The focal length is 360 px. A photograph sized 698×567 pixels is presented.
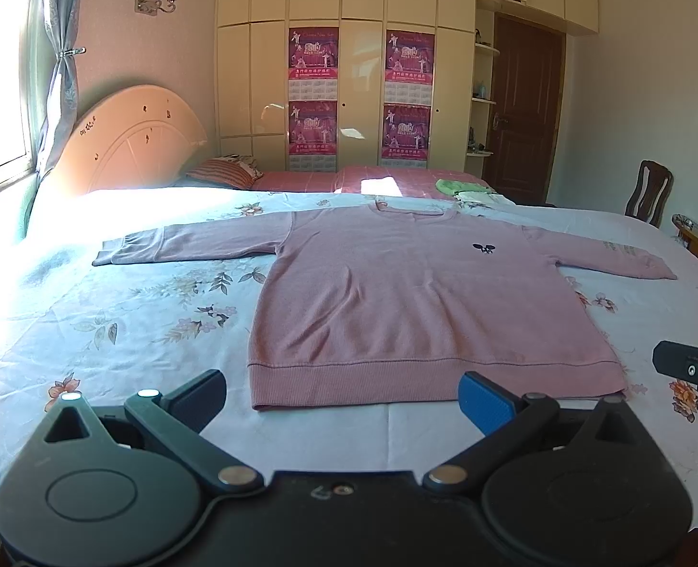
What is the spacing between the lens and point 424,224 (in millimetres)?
734

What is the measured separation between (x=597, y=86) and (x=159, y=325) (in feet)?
12.235

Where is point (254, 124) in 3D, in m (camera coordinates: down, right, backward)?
(-1.274, -0.754, -2.599)

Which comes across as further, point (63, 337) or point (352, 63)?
point (352, 63)

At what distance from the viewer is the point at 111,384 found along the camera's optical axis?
0.326 meters

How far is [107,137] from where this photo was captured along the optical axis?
1.164 m

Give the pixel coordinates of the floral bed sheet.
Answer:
(128, 328)

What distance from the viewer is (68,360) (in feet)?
1.133

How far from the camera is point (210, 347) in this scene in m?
0.396

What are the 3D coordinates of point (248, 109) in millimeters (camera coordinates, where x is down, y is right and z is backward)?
(-1385, -798, -2533)

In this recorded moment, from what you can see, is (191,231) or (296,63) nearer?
(191,231)

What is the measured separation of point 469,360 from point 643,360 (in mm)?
285

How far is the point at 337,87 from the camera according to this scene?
248.3 cm

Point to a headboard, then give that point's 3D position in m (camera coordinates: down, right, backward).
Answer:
(133, 141), at (-0.679, -1.021, -1.376)

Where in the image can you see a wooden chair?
[648, 199]

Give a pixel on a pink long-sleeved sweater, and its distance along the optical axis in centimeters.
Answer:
[420,295], 49.7 centimeters

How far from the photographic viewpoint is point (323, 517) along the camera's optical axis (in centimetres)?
5.1

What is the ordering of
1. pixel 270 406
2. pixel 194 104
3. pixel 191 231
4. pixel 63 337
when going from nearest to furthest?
1. pixel 270 406
2. pixel 63 337
3. pixel 191 231
4. pixel 194 104

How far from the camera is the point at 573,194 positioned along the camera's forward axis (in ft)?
9.958

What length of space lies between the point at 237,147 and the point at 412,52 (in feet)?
5.246

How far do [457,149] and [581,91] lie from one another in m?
1.595
